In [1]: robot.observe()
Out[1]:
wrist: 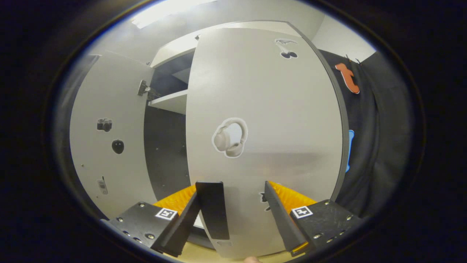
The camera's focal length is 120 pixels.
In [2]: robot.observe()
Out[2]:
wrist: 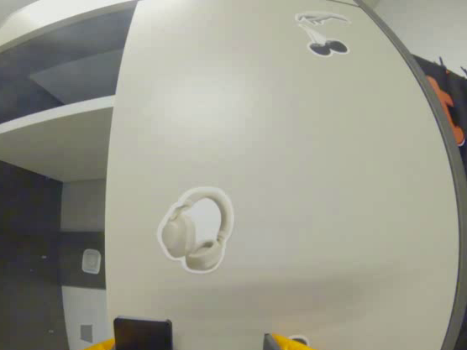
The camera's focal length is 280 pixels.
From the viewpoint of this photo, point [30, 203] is 33.8cm away.
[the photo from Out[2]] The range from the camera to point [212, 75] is 17.9cm.
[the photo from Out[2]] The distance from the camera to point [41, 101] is 37.1cm.
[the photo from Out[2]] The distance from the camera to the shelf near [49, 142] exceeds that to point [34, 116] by 4.6cm.
